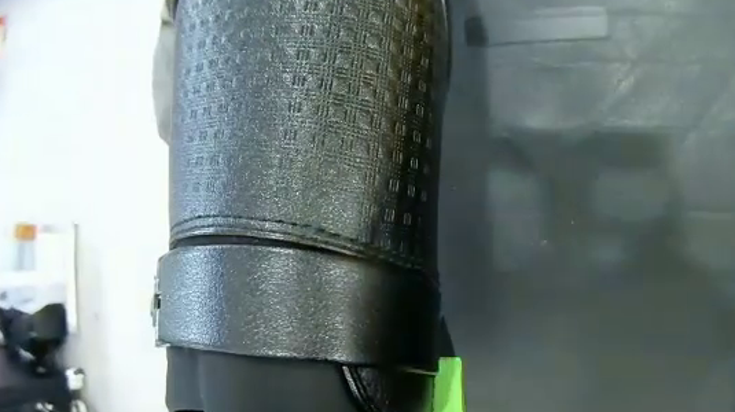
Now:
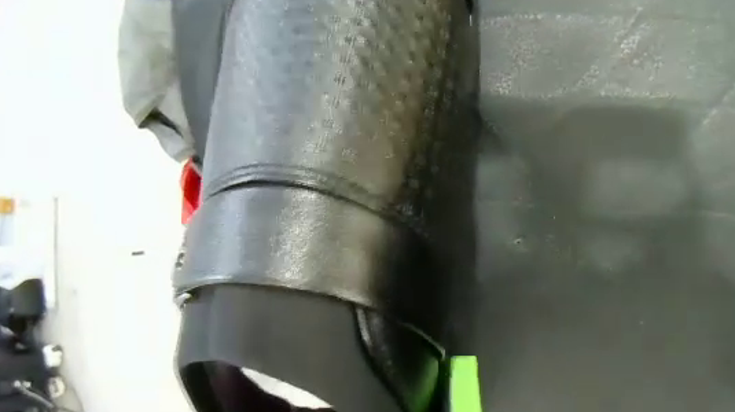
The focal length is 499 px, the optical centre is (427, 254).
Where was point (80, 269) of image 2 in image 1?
[102, 294]
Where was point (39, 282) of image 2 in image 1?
[61, 307]
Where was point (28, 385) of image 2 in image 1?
[49, 407]
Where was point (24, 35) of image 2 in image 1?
[40, 63]
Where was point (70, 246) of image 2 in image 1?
[92, 271]
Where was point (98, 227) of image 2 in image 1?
[120, 252]
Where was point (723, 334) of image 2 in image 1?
[710, 311]
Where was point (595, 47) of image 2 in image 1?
[599, 88]
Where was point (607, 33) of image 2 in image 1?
[608, 77]
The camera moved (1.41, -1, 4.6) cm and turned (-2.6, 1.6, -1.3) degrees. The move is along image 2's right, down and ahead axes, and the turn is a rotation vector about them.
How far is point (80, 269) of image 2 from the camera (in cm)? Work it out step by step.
Match in image 1: (102, 294)
Lens distortion: too large to triangulate
Depth by eye ~ 177.2 cm
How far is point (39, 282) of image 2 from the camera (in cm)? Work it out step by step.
Match in image 1: (61, 307)
Lens distortion: too large to triangulate
Depth by eye ~ 186.1 cm
